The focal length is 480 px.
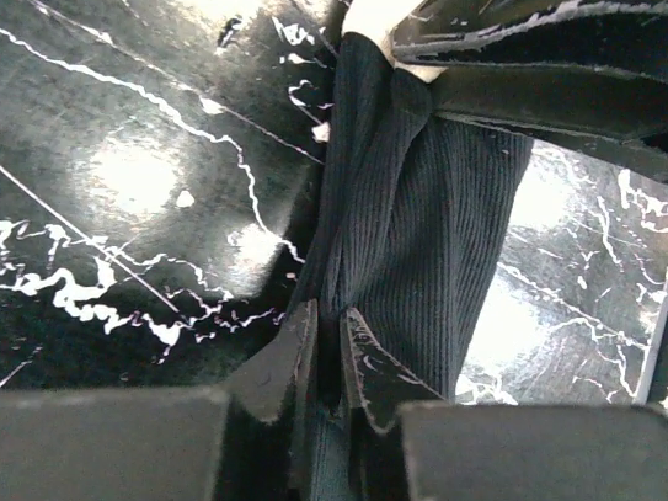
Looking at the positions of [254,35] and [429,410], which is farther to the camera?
[254,35]

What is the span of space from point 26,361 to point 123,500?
10.5 centimetres

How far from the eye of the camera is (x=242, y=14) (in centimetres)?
13.6

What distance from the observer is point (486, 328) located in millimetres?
204

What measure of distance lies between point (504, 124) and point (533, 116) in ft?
0.043

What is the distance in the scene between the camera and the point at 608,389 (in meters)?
0.266

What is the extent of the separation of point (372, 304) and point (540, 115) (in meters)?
0.076

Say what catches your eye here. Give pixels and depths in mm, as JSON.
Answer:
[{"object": "underwear", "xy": [434, 228], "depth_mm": 161}]

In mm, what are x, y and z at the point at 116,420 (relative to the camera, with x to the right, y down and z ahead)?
(-15, 12, 33)

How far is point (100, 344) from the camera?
0.123 meters

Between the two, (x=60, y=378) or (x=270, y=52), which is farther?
(x=270, y=52)

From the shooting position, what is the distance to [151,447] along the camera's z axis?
0.031 m

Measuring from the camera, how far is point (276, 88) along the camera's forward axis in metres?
0.143

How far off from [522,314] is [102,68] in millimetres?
189

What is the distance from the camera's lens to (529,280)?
0.217 metres

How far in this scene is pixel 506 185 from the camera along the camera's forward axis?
16.2 centimetres

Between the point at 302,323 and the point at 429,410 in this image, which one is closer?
the point at 429,410

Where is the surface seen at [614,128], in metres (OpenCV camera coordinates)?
(0.063, -0.028, 0.107)
